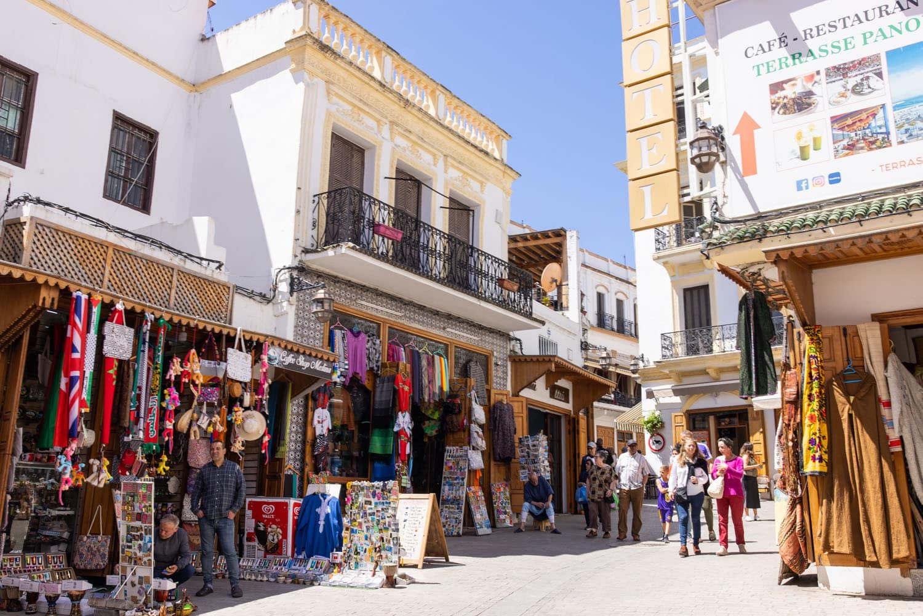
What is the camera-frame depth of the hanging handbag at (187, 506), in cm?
1013.3
